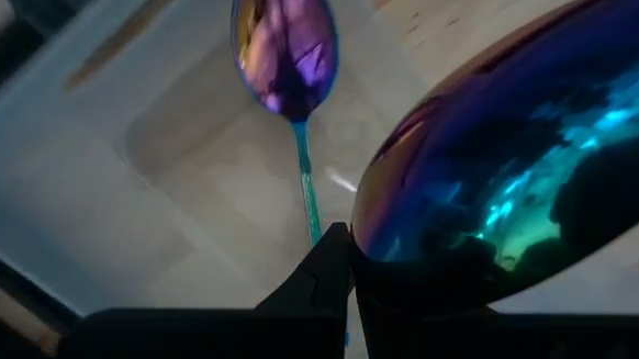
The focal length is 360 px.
Q1. Give an estimate of the distance between the held purple spoon at pixel [519, 179] and the surface at [217, 143]. Use cm.
A1. roughly 15.3 cm

Q2. Tell me the distance from the viewpoint to the held purple spoon at pixel [519, 179]. Use cm.
A2. roughly 5.3 cm

Q3. What is the Euclidean distance between the surface at [336, 17] and the surface at [537, 217], in cm?
A3. roughly 14.7 cm

Q4. Based on this photo, what's the distance between the surface at [529, 136] and the surface at [623, 177], in cm?
A4. roughly 1.3 cm

Q5. please estimate depth for the surface at [217, 143]
Use cm.
A5. roughly 18.1 cm

Q6. What's the camera's distance to the surface at [71, 2], in cm?
A6. roughly 15.2 cm

Q7. The surface at [336, 17] closer than the surface at [623, 177]? (Y/N)
A7. N

Q8. Is the surface at [35, 192] less than 30 cm out from the lens? (Y/N)
A8. Y

